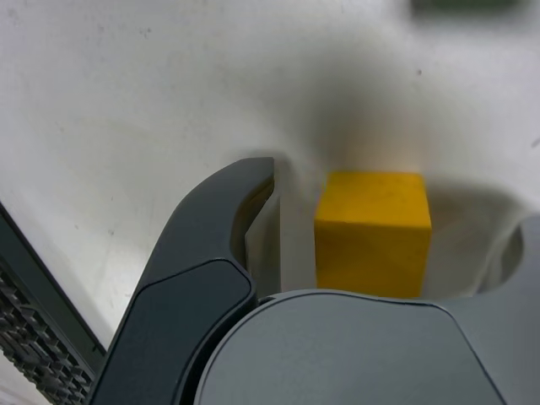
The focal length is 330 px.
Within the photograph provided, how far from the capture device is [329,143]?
140 millimetres

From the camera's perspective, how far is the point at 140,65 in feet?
0.472

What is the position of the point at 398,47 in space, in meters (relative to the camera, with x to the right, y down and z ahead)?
(0.046, -0.054, 0.114)

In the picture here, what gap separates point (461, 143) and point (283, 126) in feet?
0.231

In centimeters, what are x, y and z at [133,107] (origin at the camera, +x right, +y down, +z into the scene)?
(-6.4, -4.6, 15.7)

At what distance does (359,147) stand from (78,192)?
0.169 metres

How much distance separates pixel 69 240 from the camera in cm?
23.5

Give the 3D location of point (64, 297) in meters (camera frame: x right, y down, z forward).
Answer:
(-0.174, 0.081, 0.280)

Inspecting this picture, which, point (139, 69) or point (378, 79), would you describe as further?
point (139, 69)

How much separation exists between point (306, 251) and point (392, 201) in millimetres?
70

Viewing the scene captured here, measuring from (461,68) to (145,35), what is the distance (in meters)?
0.122

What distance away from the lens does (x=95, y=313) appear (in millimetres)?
287

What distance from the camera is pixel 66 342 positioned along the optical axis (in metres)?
0.286

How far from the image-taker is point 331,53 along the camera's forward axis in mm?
121

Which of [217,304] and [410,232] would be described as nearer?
[217,304]

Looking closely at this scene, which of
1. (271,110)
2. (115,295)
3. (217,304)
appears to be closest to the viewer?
(217,304)

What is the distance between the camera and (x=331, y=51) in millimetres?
120

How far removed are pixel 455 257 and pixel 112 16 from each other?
0.186 m

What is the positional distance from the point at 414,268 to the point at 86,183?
182mm

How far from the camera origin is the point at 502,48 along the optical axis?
106mm

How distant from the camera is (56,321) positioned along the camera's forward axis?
0.901ft

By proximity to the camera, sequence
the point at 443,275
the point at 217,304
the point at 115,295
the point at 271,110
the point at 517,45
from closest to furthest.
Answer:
1. the point at 217,304
2. the point at 517,45
3. the point at 271,110
4. the point at 443,275
5. the point at 115,295
